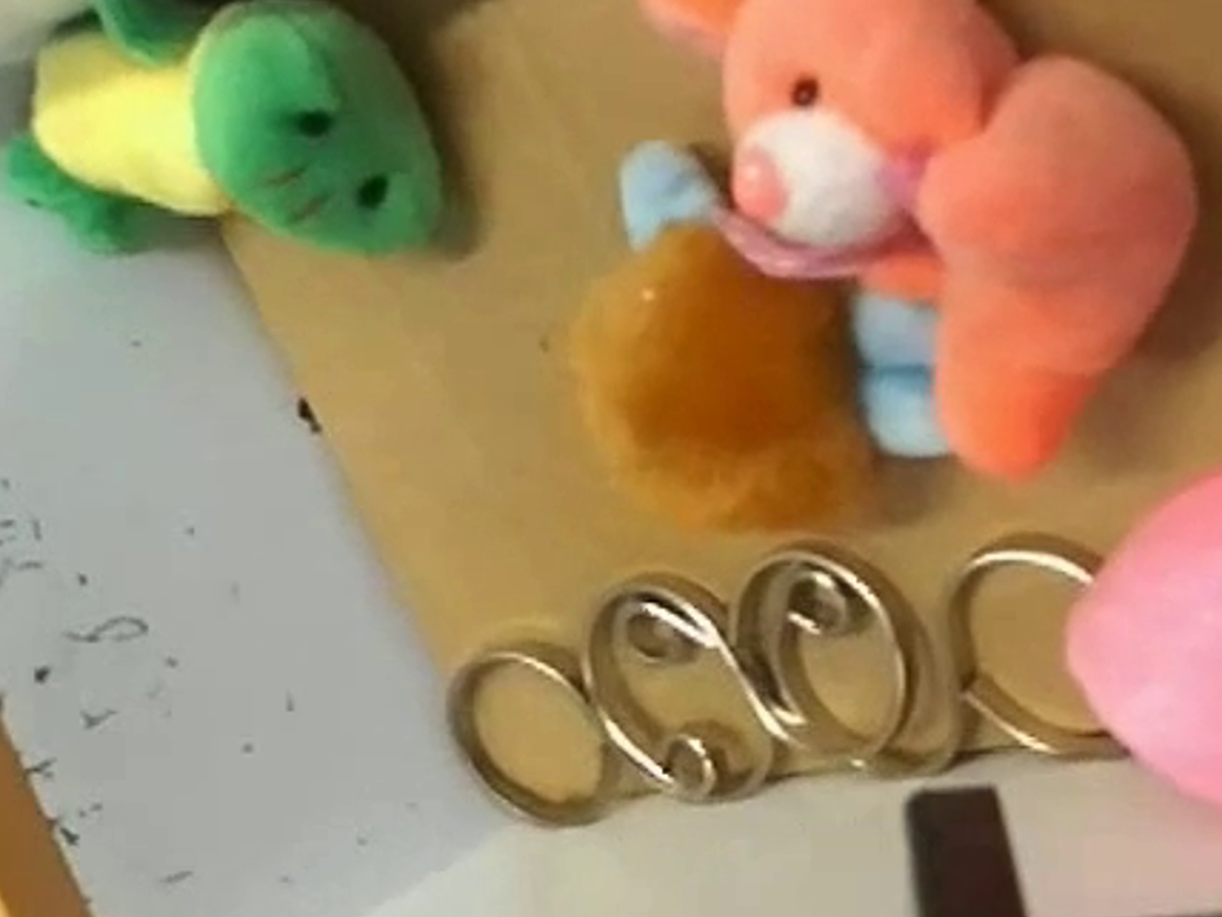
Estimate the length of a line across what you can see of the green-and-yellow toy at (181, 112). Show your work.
Physical size: about 5.8 cm
Endpoints: (32, 112), (421, 112)
Size in pixels = 421 - 32 = 389 px
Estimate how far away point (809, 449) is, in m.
0.266
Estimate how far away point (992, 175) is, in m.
0.225
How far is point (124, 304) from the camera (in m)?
0.330
